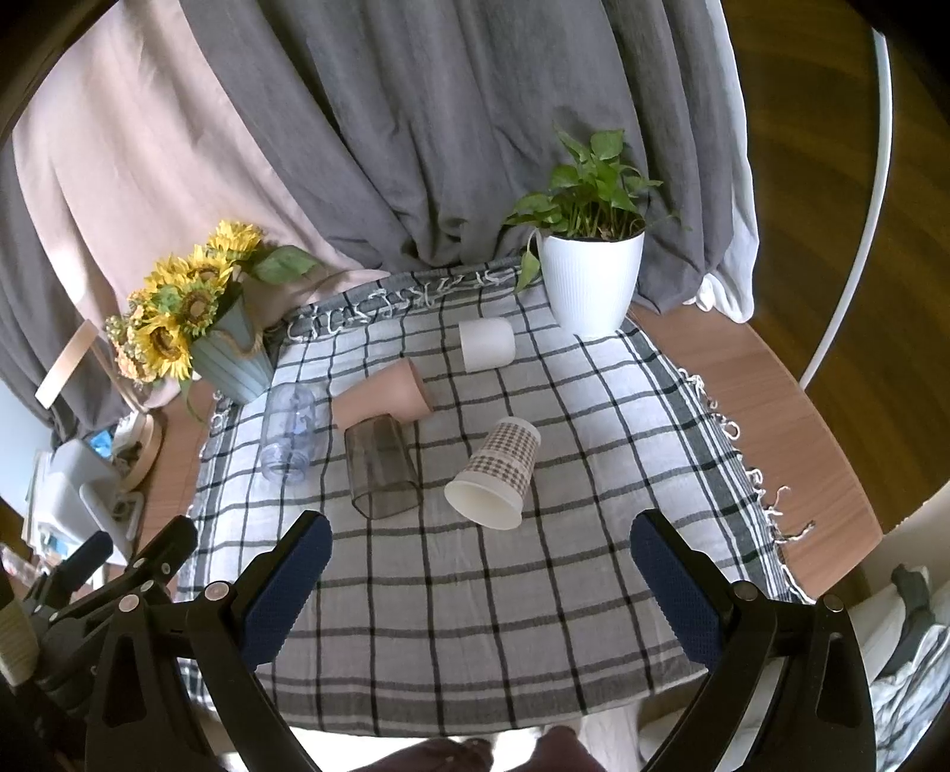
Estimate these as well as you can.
First claim: the sunflower vase located at <229, 357> is nearer the camera than the checked paper cup located at <496, 472>. Second claim: the checked paper cup located at <496, 472> is nearer the camera than the sunflower vase located at <229, 357>. Which is true, the first claim or the second claim?
the second claim
If you set aside whichever of the checked paper cup located at <496, 472> and the sunflower vase located at <229, 357> is farther from the camera, is the sunflower vase located at <229, 357> what remains?
no
Would a robot be mistaken if it reported that the sunflower vase located at <229, 357> appears left of the smoky grey cup located at <380, 470> in the camera image?
no
Put a dot at the midpoint of the pink cup located at <383, 399> and the sunflower vase located at <229, 357>: is the pink cup located at <383, 399> to the dot's right or left?
right
